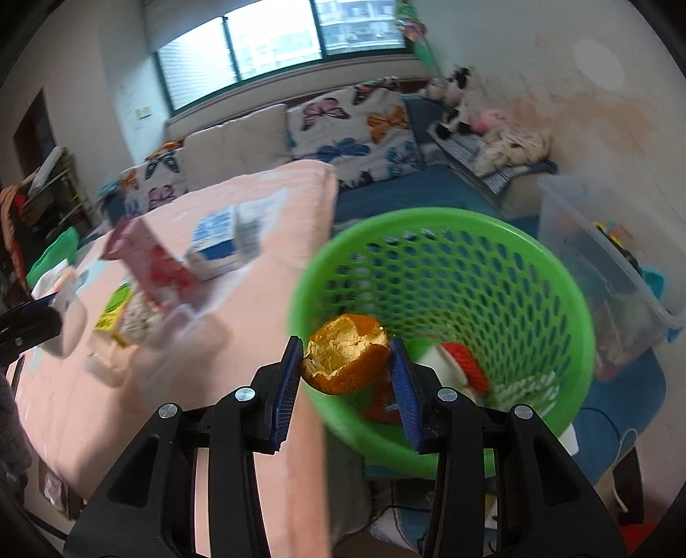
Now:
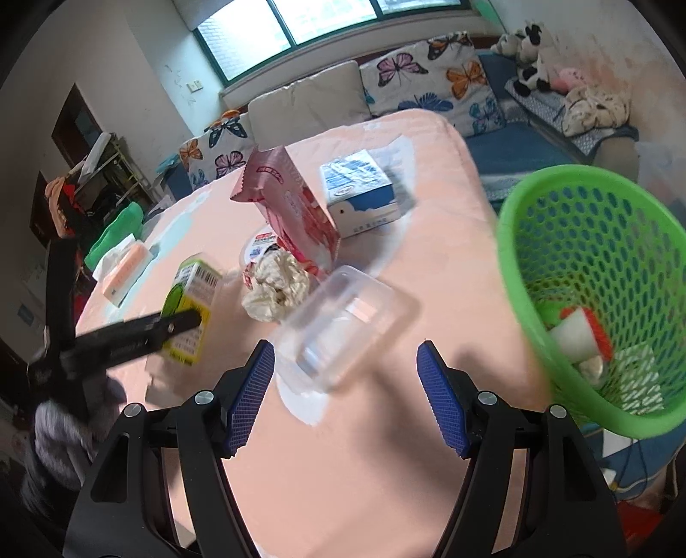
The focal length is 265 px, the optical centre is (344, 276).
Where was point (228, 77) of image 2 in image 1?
[176, 107]
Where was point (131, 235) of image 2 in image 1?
[66, 260]
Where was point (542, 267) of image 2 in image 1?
[396, 306]
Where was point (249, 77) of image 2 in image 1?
[195, 109]
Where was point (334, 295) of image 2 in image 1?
[183, 326]
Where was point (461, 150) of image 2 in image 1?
[325, 201]
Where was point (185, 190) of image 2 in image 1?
[121, 218]
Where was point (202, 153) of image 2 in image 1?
[138, 183]
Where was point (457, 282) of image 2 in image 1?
[261, 320]
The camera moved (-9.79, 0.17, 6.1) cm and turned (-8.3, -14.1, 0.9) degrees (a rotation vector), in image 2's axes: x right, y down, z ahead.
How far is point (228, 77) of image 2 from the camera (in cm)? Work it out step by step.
Same point in image 1: (176, 107)
Lens distortion: too large to triangulate
Estimated depth ≈ 158.4 cm
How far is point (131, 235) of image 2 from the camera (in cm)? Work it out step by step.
Same point in image 1: (66, 260)
Lens distortion: too large to triangulate
Estimated depth ≈ 47.8 cm
